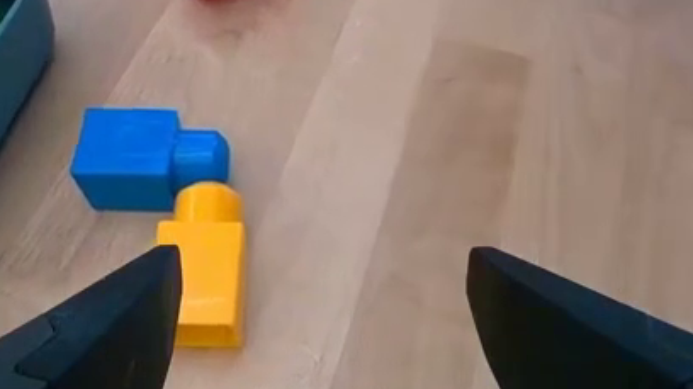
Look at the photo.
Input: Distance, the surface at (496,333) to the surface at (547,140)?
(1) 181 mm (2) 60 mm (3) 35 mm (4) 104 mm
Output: (1) 181 mm
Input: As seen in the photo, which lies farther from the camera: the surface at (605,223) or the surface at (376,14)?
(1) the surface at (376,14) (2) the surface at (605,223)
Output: (1) the surface at (376,14)
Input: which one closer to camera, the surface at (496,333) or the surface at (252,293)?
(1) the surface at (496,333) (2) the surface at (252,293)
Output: (1) the surface at (496,333)
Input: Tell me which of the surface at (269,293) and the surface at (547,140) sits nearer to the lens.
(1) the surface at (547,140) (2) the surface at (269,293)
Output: (2) the surface at (269,293)
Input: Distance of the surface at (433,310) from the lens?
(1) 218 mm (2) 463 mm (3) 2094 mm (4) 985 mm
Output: (1) 218 mm
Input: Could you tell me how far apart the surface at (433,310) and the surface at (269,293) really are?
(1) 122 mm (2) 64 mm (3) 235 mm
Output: (2) 64 mm
